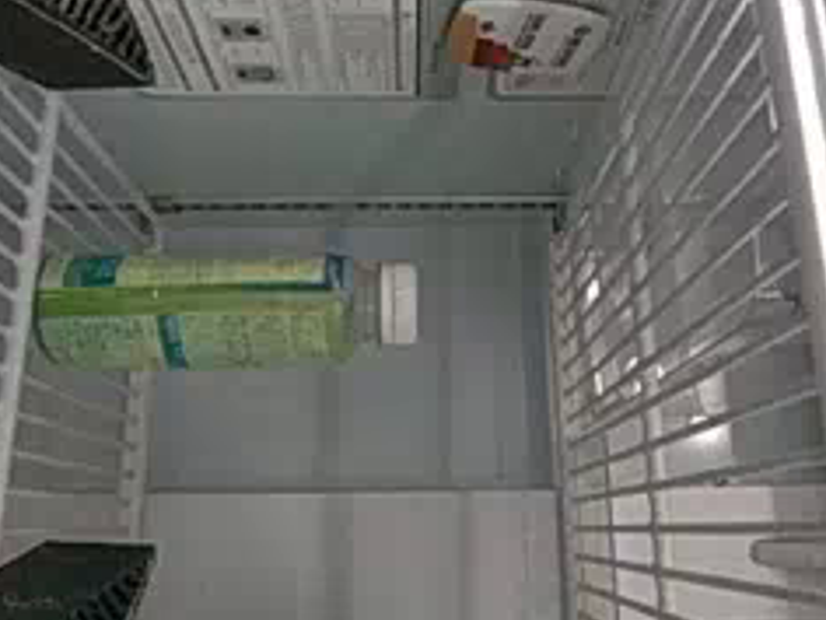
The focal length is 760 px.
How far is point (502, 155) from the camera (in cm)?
45.6
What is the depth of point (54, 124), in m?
0.36
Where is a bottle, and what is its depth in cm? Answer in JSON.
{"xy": [138, 313], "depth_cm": 34.7}
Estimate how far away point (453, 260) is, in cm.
54.0
